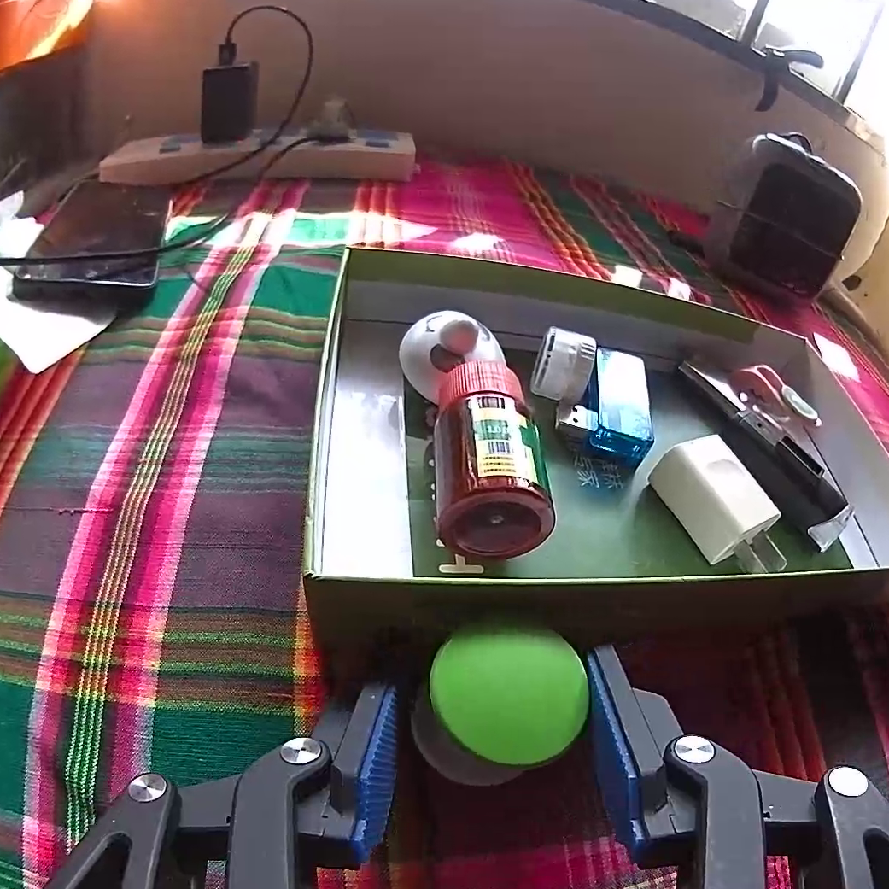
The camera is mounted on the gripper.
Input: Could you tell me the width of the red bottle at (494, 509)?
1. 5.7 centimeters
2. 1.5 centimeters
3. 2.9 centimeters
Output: 3.
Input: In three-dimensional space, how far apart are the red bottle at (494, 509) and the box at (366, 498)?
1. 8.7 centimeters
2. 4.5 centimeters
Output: 2.
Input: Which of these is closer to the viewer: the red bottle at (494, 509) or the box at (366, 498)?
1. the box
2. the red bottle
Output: 2.
